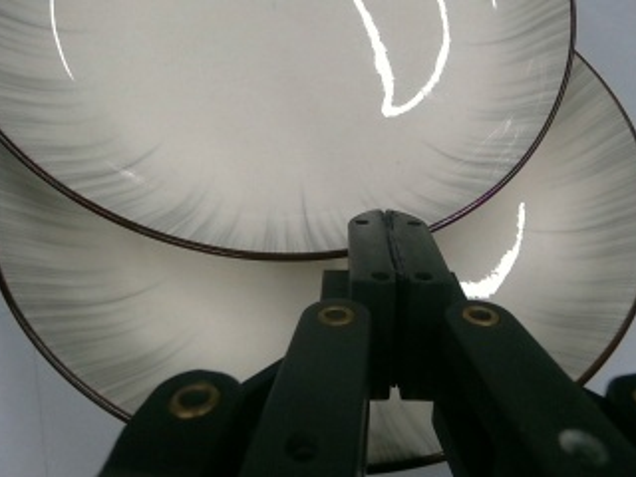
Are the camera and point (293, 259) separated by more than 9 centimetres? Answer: yes
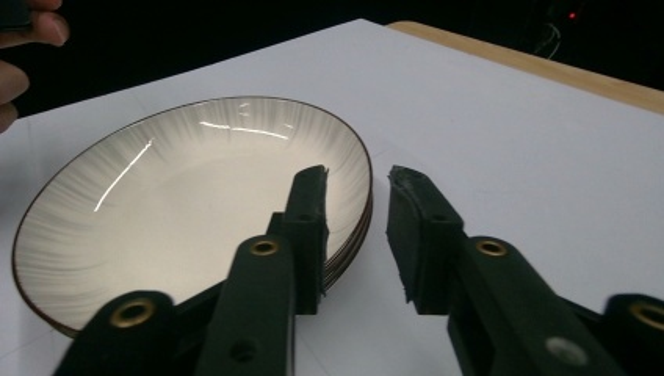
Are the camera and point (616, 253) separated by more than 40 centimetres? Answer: no
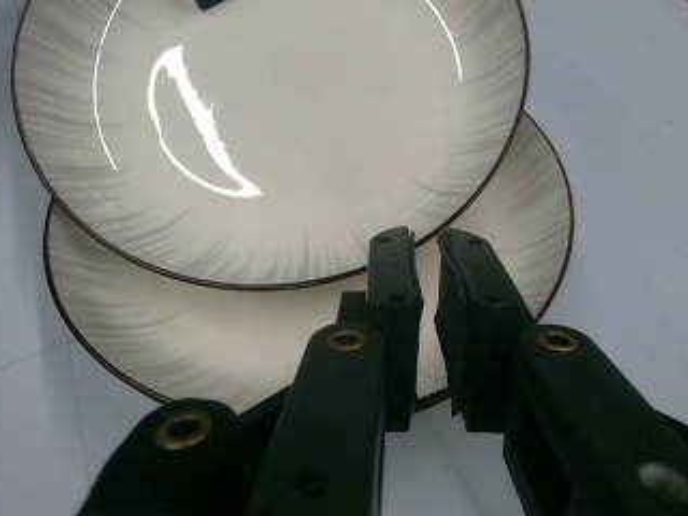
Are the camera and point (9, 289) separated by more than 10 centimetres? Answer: yes
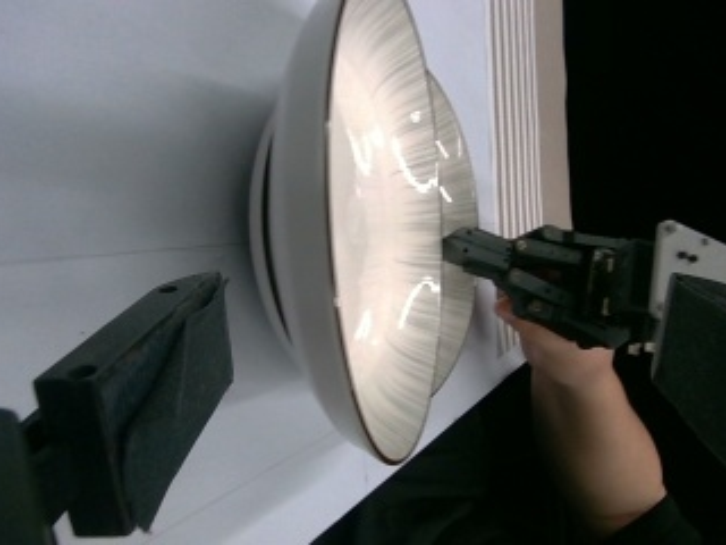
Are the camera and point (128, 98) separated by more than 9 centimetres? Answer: yes
